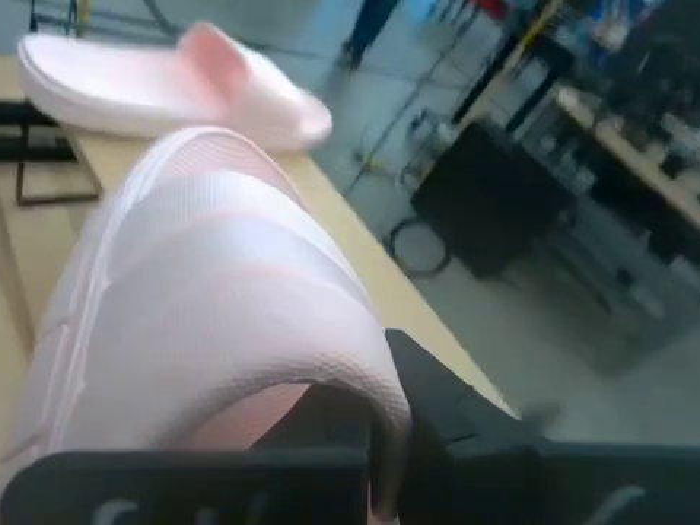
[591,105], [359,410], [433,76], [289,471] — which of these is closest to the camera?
[289,471]

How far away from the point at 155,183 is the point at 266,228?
3.9cm

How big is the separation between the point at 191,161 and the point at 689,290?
2612 millimetres

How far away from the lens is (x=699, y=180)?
2.27 meters

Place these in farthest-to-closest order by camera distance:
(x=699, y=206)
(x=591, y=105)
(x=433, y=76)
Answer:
(x=433, y=76), (x=591, y=105), (x=699, y=206)

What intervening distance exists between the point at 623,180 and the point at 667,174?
22.4 centimetres

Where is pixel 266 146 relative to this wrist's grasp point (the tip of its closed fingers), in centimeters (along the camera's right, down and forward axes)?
(-7.6, -11.5, 27.8)

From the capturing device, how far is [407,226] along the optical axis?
230.8 centimetres

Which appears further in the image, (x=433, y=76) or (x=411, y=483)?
(x=433, y=76)

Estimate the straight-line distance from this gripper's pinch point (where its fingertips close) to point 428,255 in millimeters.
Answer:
2152

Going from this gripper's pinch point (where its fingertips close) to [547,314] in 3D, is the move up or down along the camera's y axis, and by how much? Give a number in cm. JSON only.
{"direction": "down", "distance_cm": 25.2}

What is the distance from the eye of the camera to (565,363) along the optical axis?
227.8cm

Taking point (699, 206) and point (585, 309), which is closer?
point (699, 206)

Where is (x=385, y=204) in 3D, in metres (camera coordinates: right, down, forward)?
(0.177, -0.291, 2.392)

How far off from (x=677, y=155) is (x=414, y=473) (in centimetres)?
271.7

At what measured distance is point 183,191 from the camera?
111 millimetres

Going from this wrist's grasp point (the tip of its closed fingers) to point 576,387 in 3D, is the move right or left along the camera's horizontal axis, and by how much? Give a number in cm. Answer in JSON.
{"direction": "right", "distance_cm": 103.7}

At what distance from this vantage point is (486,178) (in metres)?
2.21

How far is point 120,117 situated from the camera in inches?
11.96

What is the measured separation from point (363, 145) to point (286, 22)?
53.89 inches

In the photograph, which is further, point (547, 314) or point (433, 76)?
point (433, 76)

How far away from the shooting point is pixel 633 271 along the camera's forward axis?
7.685 feet

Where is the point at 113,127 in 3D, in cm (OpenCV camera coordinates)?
(-15.8, -9.0, 30.6)

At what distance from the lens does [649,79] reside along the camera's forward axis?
2.69 metres

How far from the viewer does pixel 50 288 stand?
14.86 inches

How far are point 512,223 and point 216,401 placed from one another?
7.515ft

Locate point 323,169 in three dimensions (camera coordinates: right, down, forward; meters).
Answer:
(-0.135, -0.453, 2.307)
